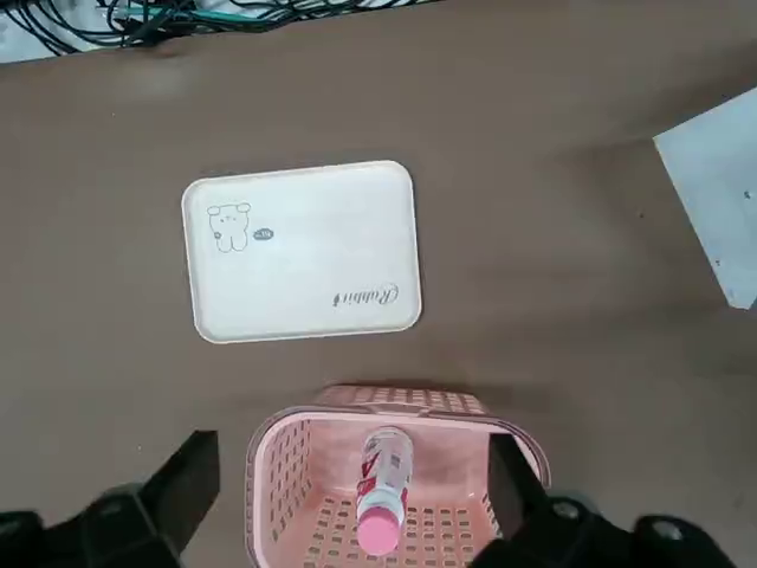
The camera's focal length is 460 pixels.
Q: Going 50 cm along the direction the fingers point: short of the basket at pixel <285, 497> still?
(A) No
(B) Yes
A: (A) No
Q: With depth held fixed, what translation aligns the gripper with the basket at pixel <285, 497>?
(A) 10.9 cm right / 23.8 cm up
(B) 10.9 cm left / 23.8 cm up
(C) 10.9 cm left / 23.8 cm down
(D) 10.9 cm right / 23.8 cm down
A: (C) 10.9 cm left / 23.8 cm down
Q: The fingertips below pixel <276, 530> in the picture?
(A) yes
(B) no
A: (B) no
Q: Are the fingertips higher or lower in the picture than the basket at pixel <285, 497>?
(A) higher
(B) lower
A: (A) higher
